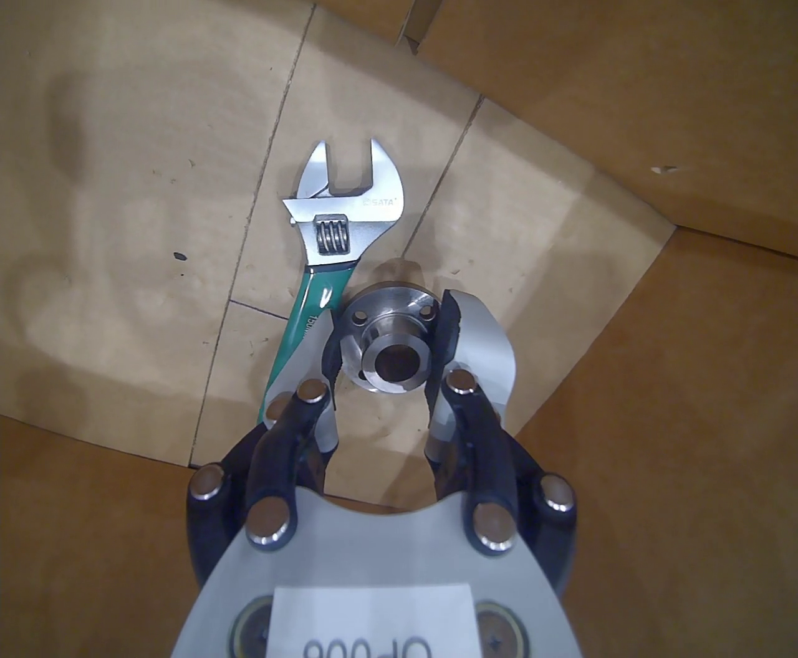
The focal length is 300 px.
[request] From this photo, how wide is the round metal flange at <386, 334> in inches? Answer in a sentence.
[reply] From the image, the width of the round metal flange at <386, 334> is estimated at 1.3in.
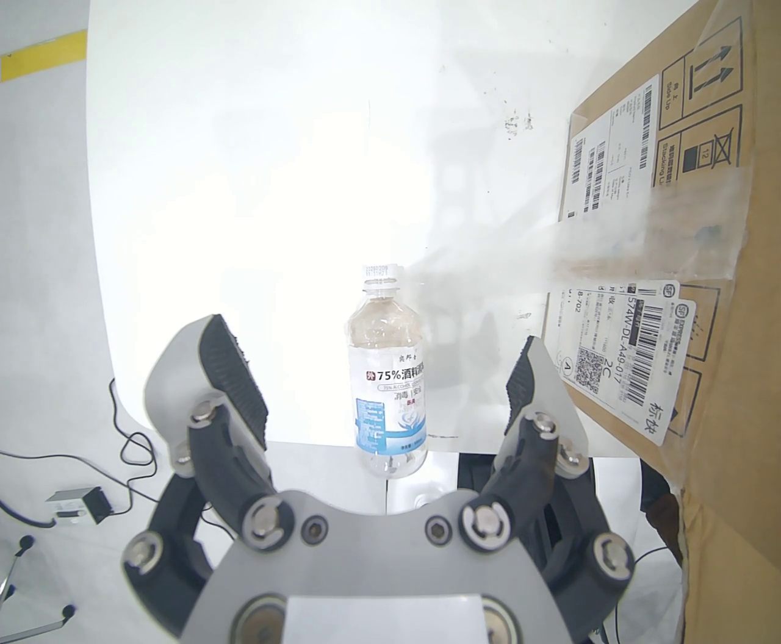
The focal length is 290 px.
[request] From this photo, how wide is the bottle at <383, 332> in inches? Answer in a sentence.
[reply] From the image, the width of the bottle at <383, 332> is estimated at 2.2in.
